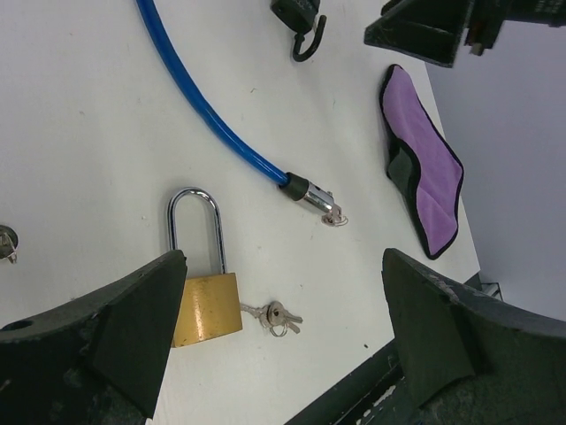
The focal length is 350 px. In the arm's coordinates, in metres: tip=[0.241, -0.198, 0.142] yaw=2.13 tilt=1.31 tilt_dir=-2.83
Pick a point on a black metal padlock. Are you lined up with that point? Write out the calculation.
Black metal padlock: pixel (297, 13)
Where the gripper would land if it went straight down: (155, 286)
Gap right in the image ≈ 0.114 m
Gap up in the image ≈ 0.313 m
Image right, in the arm's axes = (cos(yaw), sin(yaw)) = (cos(2.13), sin(2.13)) = (-0.531, 0.848)
Image up, in the arm's axes = (-sin(yaw), cos(yaw)) = (-0.848, -0.531)
Move = gap right × image right + gap up × image up = 0.114 × (-0.531, 0.848) + 0.313 × (-0.848, -0.531) = (-0.326, -0.070) m
Target = tip + move = (0.241, -0.198) + (-0.326, -0.070) = (-0.085, -0.268) m
Length of the move = √((-0.326)² + (-0.070)²) = 0.333 m
Lined up (within 0.02 m)? 0.333 ≥ 0.02, so no
